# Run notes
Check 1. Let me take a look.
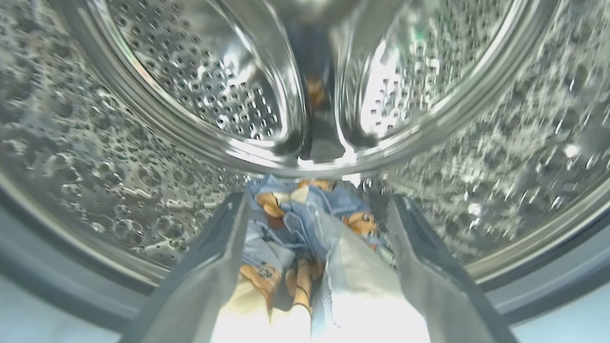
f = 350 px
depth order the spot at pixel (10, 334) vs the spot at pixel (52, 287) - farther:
The spot at pixel (52, 287)
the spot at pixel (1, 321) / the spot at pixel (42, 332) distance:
1.9 cm
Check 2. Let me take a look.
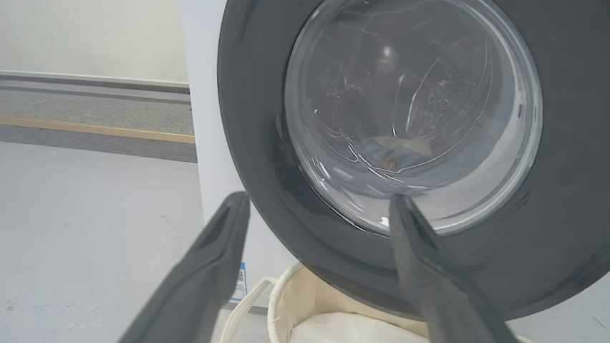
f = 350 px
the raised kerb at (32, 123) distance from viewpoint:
139.6 cm
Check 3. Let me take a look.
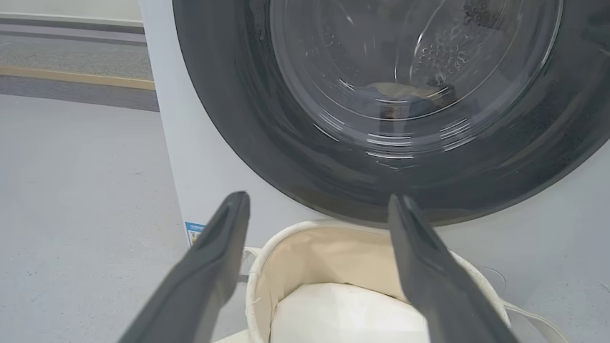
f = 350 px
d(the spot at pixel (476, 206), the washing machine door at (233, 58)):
33.0 cm
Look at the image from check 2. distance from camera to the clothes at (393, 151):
50.7 cm
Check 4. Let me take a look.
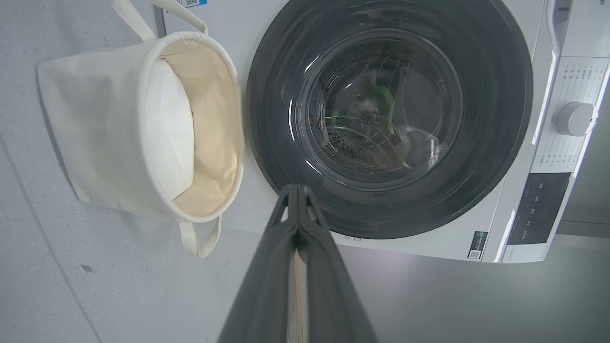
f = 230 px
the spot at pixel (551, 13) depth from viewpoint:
35.3 cm
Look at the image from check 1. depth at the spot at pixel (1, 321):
15.5 cm
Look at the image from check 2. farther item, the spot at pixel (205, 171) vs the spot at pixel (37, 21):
The spot at pixel (37, 21)
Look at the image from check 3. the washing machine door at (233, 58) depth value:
37.9 cm
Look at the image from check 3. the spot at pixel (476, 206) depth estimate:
41.5 cm
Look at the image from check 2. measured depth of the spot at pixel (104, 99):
151.7 cm
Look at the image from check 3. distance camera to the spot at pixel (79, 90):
123.5 cm
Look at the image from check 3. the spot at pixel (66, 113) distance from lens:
119.5 cm
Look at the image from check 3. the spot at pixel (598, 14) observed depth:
28.6 cm
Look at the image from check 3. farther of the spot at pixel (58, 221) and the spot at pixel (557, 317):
The spot at pixel (58, 221)
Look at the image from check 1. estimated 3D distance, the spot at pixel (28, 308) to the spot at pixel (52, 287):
1.7 cm
